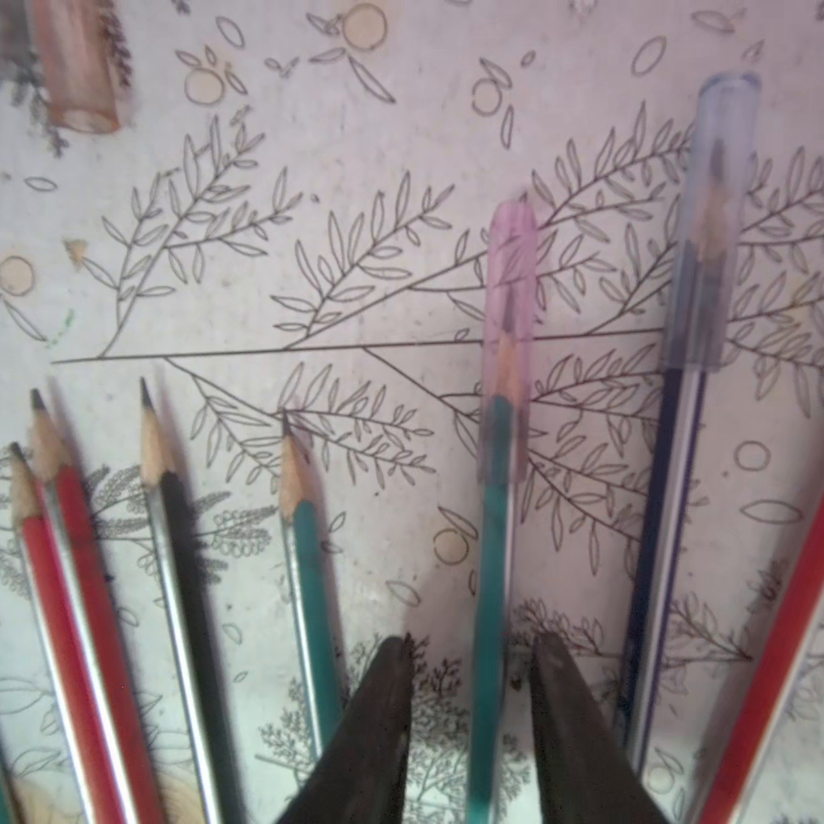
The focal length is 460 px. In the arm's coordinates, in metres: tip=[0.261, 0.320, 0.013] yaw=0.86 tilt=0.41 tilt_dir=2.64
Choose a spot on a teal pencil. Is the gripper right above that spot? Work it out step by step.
Teal pencil: pixel (490, 570)
Where the gripper would land: (471, 664)
Offset right in the image ~ 0.004 m
Offset up in the image ~ 0.020 m
Image right, in the arm's axes = (cos(yaw), sin(yaw)) = (cos(0.86), sin(0.86)) = (0.652, 0.758)
Image up, in the arm's axes = (-sin(yaw), cos(yaw)) = (-0.758, 0.652)
Move = offset right * image right + offset up * image up = 0.004 * (0.652, 0.758) + 0.020 * (-0.758, 0.652) = (-0.013, 0.016) m
New position = tip + move = (0.261, 0.320) + (-0.013, 0.016) = (0.248, 0.336) m
Length of the move = sqrt((-0.013)**2 + 0.016**2) = 0.021 m
Lined up (within 0.02 m)? 0.021 >= 0.02, so no
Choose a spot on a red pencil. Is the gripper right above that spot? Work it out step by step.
Red pencil: pixel (803, 570)
Where the gripper would land: (471, 664)
Offset right in the image ~ 0.065 m
Offset up in the image ~ 0.021 m
Image right, in the arm's axes = (cos(yaw), sin(yaw)) = (cos(0.86), sin(0.86)) = (0.652, 0.758)
Image up, in the arm's axes = (-sin(yaw), cos(yaw)) = (-0.758, 0.652)
Move = offset right * image right + offset up * image up = 0.065 * (0.652, 0.758) + 0.021 * (-0.758, 0.652) = (0.026, 0.063) m
New position = tip + move = (0.261, 0.320) + (0.026, 0.063) = (0.287, 0.383) m
Length of the move = sqrt(0.026**2 + 0.063**2) = 0.068 m
Lined up (within 0.02 m)? 0.068 >= 0.02, so no
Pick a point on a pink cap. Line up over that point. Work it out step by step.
Pink cap: pixel (509, 283)
Where the gripper would land: (471, 664)
Offset right in the image ~ 0.008 m
Offset up in the image ~ 0.072 m
Image right, in the arm's axes = (cos(yaw), sin(yaw)) = (cos(0.86), sin(0.86)) = (0.652, 0.758)
Image up, in the arm's axes = (-sin(yaw), cos(yaw)) = (-0.758, 0.652)
Move = offset right * image right + offset up * image up = 0.008 * (0.652, 0.758) + 0.072 * (-0.758, 0.652) = (-0.049, 0.053) m
New position = tip + move = (0.261, 0.320) + (-0.049, 0.053) = (0.212, 0.373) m
Length of the move = sqrt((-0.049)**2 + 0.053**2) = 0.072 m
Already lined up (within 0.02 m)? 0.072 >= 0.02, so no
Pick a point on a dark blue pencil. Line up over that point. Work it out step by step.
Dark blue pencil: pixel (663, 535)
Where the gripper would land: (471, 664)
Offset right in the image ~ 0.038 m
Offset up in the image ~ 0.028 m
Image right, in the arm's axes = (cos(yaw), sin(yaw)) = (cos(0.86), sin(0.86)) = (0.652, 0.758)
Image up, in the arm's axes = (-sin(yaw), cos(yaw)) = (-0.758, 0.652)
Move = offset right * image right + offset up * image up = 0.038 * (0.652, 0.758) + 0.028 * (-0.758, 0.652) = (0.004, 0.047) m
New position = tip + move = (0.261, 0.320) + (0.004, 0.047) = (0.265, 0.367) m
Length of the move = sqrt(0.004**2 + 0.047**2) = 0.047 m
Already lined up (within 0.02 m)? 0.047 >= 0.02, so no
